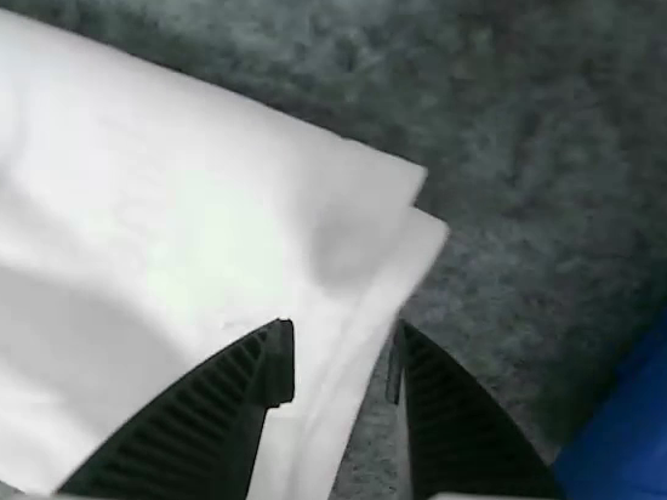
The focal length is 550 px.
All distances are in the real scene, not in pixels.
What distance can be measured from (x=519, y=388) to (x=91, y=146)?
5.64 inches

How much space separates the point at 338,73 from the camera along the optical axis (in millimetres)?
131

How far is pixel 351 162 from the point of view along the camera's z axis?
0.138m

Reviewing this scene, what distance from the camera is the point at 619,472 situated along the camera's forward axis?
5.84 inches

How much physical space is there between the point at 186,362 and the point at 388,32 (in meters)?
0.113

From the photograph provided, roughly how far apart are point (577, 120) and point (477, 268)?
1.81 inches

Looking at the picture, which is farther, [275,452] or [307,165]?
[275,452]

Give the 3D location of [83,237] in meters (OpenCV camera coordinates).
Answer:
(-0.069, -0.004, 0.152)

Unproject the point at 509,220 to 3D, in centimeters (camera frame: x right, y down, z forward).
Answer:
(4.7, -0.8, 14.6)

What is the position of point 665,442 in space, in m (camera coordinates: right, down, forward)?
(0.086, 0.050, 0.143)

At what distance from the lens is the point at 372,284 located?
0.148 metres

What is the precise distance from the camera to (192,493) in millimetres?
82

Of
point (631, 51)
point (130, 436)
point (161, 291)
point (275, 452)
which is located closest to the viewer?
point (130, 436)

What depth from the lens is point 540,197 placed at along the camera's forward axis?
14.3 cm

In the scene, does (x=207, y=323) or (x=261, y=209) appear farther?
(x=207, y=323)

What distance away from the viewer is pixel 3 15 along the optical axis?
126 mm

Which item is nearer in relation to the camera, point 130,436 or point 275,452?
point 130,436

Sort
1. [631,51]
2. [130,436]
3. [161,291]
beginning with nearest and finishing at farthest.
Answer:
[130,436]
[631,51]
[161,291]

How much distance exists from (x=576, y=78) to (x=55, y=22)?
123mm

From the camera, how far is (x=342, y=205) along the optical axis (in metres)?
0.144

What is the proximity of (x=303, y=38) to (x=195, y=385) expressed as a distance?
81mm

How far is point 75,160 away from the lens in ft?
0.464

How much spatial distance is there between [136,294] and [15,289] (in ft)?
0.117
